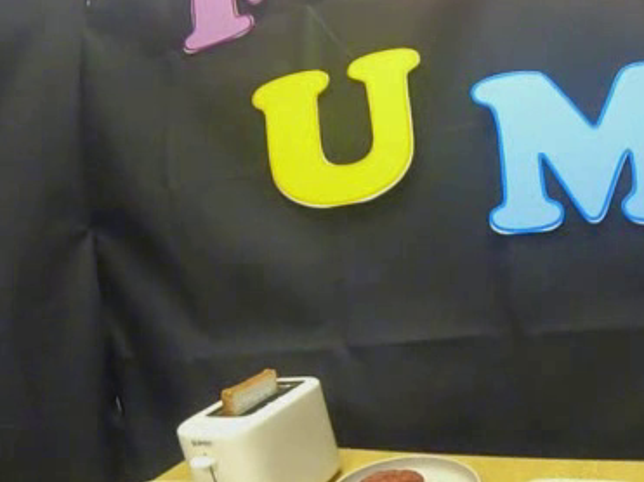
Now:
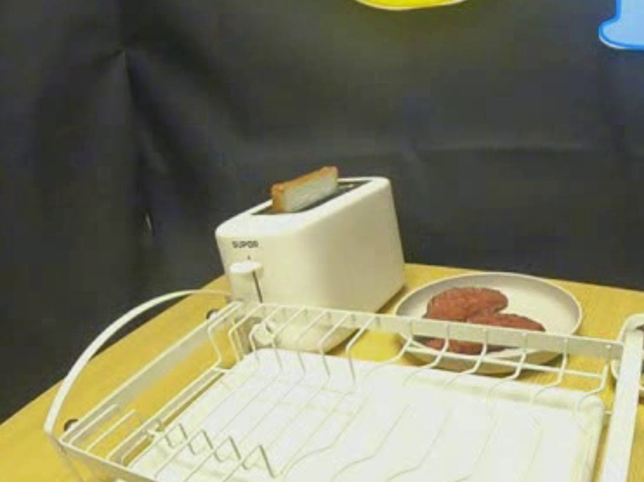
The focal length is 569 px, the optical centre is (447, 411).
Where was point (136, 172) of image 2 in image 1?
[108, 355]
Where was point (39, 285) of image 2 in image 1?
[27, 453]
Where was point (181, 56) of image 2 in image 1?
[143, 250]
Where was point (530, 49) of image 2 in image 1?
[430, 248]
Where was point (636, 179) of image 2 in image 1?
[528, 356]
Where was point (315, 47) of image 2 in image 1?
[254, 250]
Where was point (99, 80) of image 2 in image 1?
[74, 267]
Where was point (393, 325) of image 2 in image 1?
out of view
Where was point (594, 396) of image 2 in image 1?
out of view
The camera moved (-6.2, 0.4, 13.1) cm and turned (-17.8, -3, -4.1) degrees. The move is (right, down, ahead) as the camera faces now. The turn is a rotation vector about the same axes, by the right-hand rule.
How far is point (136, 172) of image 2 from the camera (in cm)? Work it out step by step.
Same point in image 1: (108, 355)
Lens distortion: too large to triangulate
Depth by eye ≈ 82.4 cm
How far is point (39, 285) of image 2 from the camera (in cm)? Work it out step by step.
Same point in image 1: (27, 453)
Lens distortion: too large to triangulate
Depth by eye ≈ 73.6 cm
